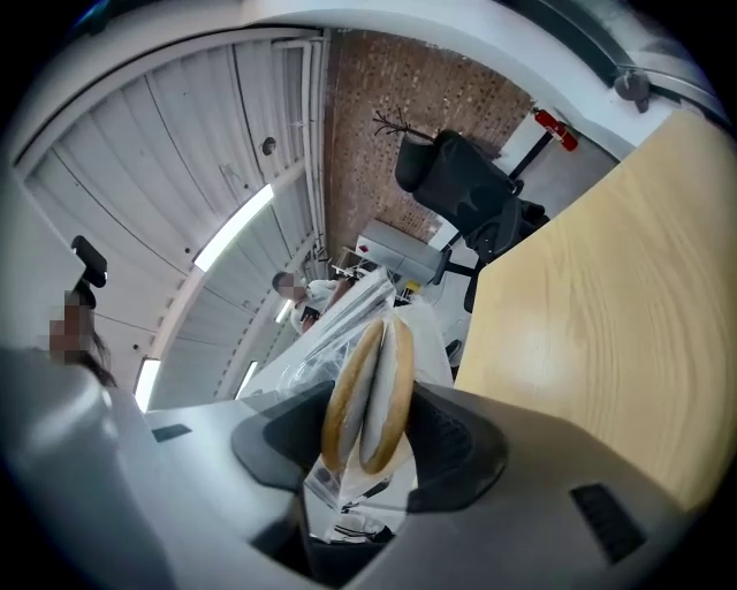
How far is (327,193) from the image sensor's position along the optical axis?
2902 mm

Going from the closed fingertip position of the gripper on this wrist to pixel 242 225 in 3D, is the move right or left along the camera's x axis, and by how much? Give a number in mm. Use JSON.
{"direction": "left", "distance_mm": 1369}

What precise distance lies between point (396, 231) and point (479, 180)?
2.456 m

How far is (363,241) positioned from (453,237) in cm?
151.5

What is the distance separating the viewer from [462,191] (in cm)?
73.4

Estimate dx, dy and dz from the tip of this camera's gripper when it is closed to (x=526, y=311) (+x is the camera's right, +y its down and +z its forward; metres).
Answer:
(0.293, -0.027, 0.150)

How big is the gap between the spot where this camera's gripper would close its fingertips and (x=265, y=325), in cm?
419.1

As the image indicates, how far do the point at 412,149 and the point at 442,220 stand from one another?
2.160m

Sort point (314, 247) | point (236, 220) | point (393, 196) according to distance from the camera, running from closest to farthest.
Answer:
point (236, 220) < point (393, 196) < point (314, 247)

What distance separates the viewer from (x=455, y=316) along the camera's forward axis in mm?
1853

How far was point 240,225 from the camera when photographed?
4.995 ft

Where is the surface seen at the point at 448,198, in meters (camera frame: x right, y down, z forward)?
(0.422, -0.533, 0.827)

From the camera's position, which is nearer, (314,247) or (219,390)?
(219,390)

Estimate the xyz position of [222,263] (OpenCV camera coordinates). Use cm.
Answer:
(-194.6, -44.7, 188.1)

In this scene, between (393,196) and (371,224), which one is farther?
(371,224)

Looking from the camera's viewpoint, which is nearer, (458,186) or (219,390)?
(458,186)

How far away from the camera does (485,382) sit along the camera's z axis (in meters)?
0.283

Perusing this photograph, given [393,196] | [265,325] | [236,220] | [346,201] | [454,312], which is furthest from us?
[265,325]

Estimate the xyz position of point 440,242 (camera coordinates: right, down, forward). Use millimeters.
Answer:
(1229, -960, 2877)

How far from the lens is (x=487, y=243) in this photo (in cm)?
73.2

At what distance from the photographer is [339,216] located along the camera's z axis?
3303 millimetres

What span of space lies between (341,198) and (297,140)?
122.7 cm

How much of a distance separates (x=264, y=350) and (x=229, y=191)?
369.9 centimetres

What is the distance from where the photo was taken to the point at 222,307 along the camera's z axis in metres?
2.188

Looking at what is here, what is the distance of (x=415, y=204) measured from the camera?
2.470 m

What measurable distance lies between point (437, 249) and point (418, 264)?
0.569 m

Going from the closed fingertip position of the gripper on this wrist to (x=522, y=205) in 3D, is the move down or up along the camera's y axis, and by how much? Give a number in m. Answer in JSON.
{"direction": "up", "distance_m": 0.436}
